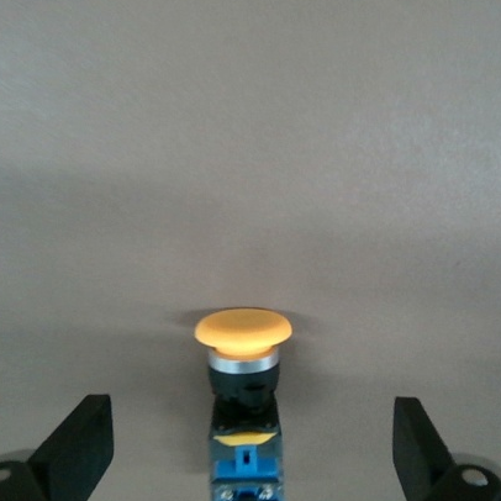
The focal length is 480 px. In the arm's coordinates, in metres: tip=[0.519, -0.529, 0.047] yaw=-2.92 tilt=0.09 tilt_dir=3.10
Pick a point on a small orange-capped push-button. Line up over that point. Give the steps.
Small orange-capped push-button: at (242, 333)
Spot straight below the gripper: (251, 399)
Gap right in the image ≈ -0.003 m
Gap up in the image ≈ 0.025 m
Image right, in the arm's axes = (cos(yaw), sin(yaw)) = (cos(-2.92), sin(-2.92)) = (-0.976, -0.220)
Image up, in the arm's axes = (-sin(yaw), cos(yaw)) = (0.220, -0.976)
Move = gap right * image right + gap up * image up = -0.003 * (-0.976, -0.220) + 0.025 * (0.220, -0.976) = (0.008, -0.024) m
Goal = tip + move = (0.519, -0.529) + (0.008, -0.024) = (0.527, -0.553) m
Distance to move = sqrt(0.008^2 + (-0.024)^2) = 0.025 m
Lined up before moving (within 0.02 m)? 0.025 >= 0.02, so no
